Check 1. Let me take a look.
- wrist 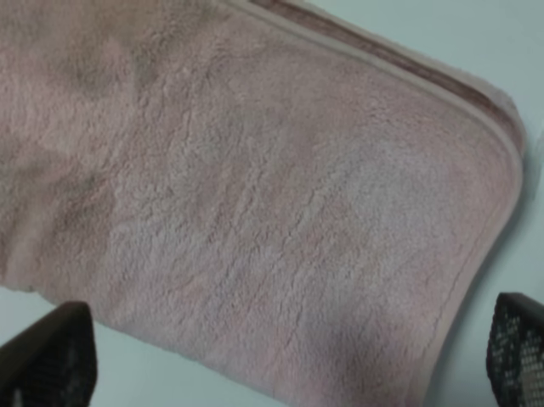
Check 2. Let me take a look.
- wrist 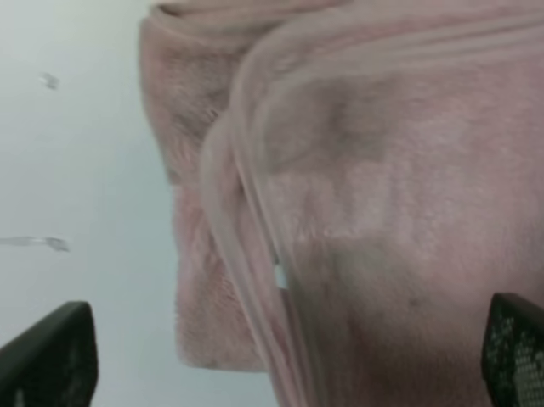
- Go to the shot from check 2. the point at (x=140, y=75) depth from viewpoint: 0.23 meters.
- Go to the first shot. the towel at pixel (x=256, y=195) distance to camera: 0.25 meters.
